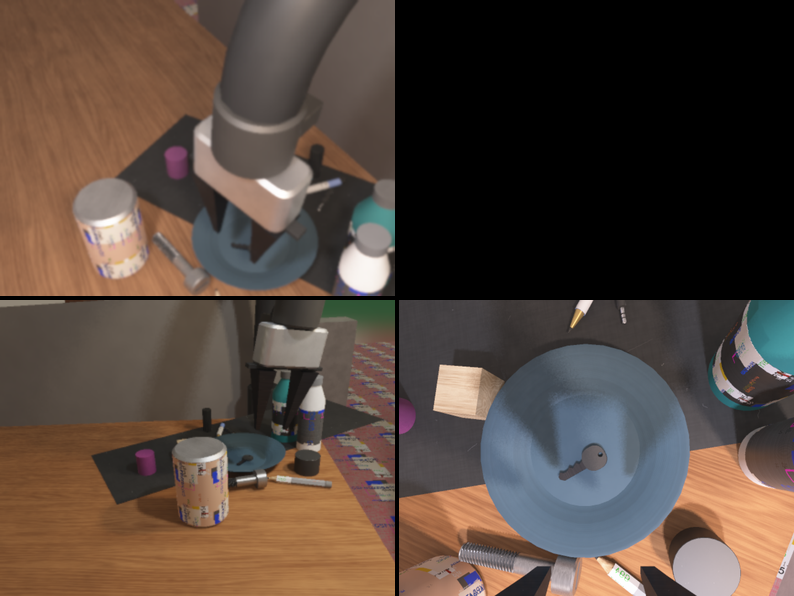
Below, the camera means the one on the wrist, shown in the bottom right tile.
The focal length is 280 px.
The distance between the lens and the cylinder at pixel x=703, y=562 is 18.5 centimetres.
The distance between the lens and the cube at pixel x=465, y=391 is 21.4 centimetres.
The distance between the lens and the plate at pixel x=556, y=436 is 23.3 centimetres.
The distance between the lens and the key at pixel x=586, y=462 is 22.4 centimetres.
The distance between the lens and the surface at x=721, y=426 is 21.7 centimetres.
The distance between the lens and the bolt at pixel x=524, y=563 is 21.4 centimetres.
